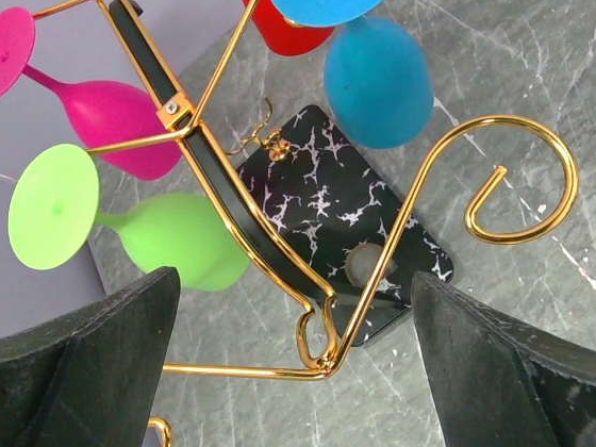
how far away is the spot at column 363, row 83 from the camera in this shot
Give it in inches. 11.2 inches
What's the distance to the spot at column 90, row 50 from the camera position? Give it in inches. 20.9 inches
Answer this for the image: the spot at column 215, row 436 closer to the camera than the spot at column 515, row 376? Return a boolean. False
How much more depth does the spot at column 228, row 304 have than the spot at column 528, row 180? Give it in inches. 4.1 inches
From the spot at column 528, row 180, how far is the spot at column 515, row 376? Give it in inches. 15.5 inches
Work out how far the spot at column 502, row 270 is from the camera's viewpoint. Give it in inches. 16.1 inches
